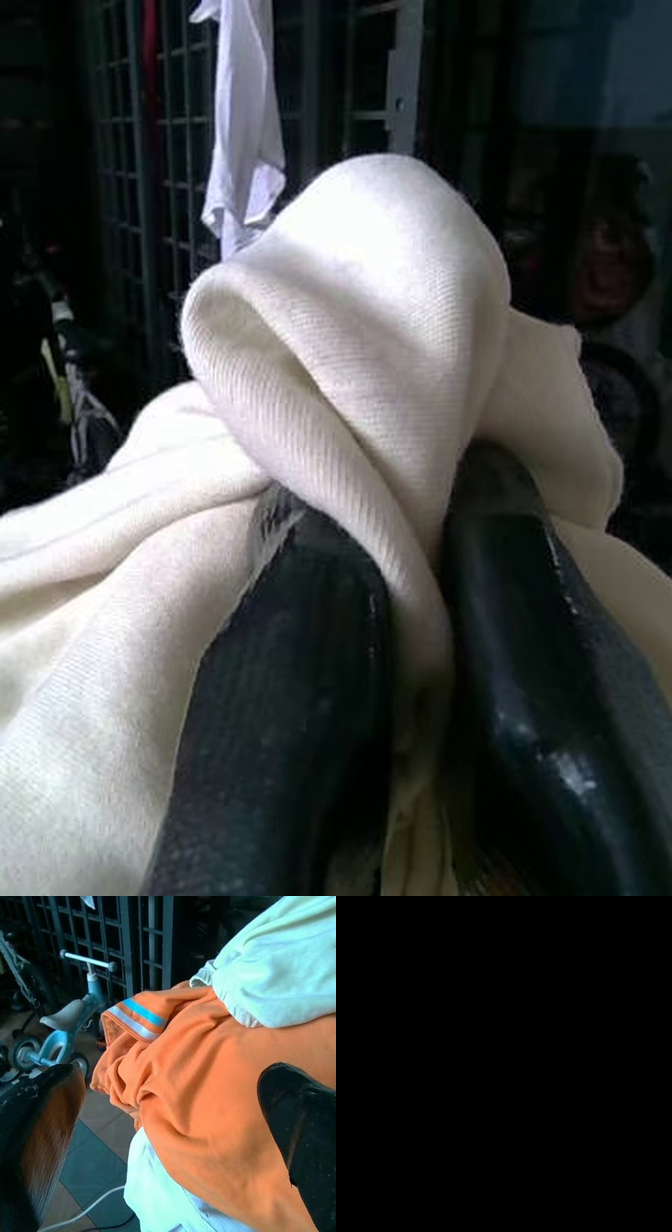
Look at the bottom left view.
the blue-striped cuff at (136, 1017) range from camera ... 27.4 cm
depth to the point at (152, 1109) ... 22.3 cm
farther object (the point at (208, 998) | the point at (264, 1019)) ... The point at (208, 998)
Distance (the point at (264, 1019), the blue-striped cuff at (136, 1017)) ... 12.5 cm
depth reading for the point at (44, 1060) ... 111.1 cm
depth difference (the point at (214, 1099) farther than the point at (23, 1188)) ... 13.3 cm
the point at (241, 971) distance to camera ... 21.6 cm
